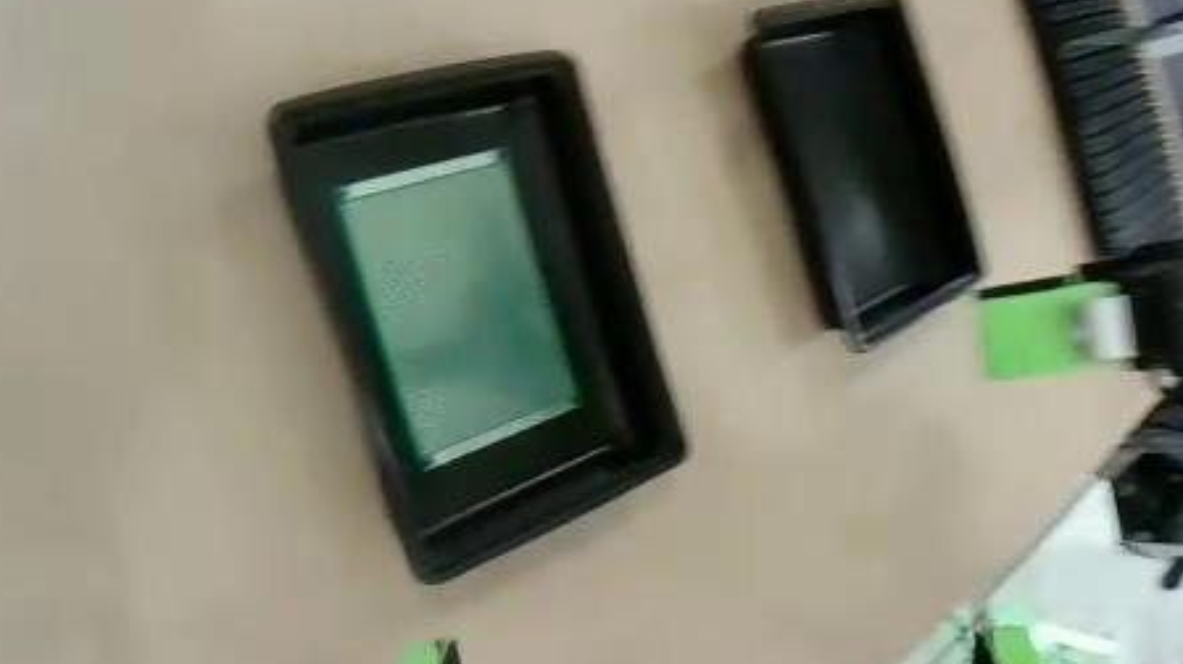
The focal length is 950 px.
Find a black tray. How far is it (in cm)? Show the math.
Location: (839, 83)
Endpoints: (814, 3), (911, 320)
Apparent size = sqrt((911 - 814)^2 + (320 - 3)^2) = 332 px
True size ≈ 18.7 cm
Distance from the camera = focal length * true size / apparent size = 950 * 18.7 / 332 = 53.5 cm
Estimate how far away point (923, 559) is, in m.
0.58
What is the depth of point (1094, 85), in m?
0.73
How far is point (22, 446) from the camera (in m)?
0.27
